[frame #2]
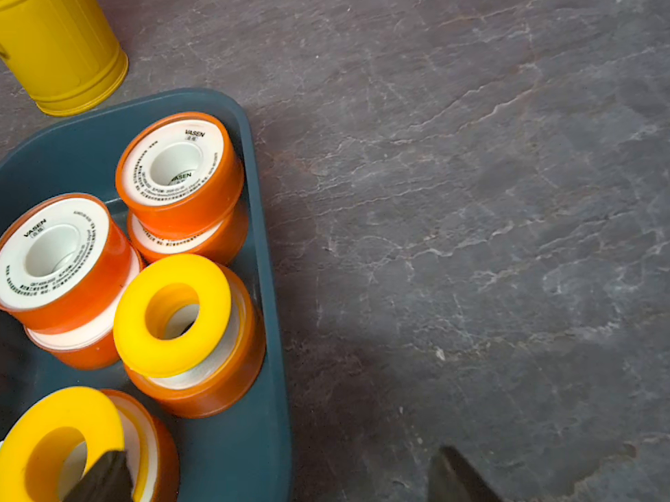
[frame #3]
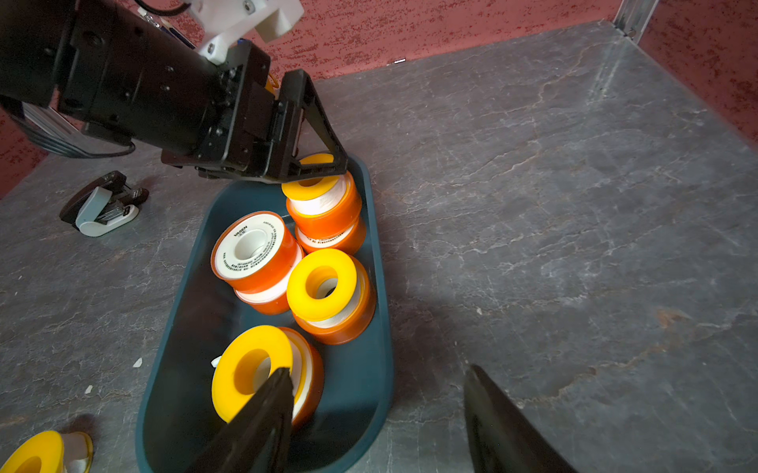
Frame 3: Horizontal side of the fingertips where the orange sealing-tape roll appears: left
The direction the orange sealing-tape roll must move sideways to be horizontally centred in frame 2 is right.
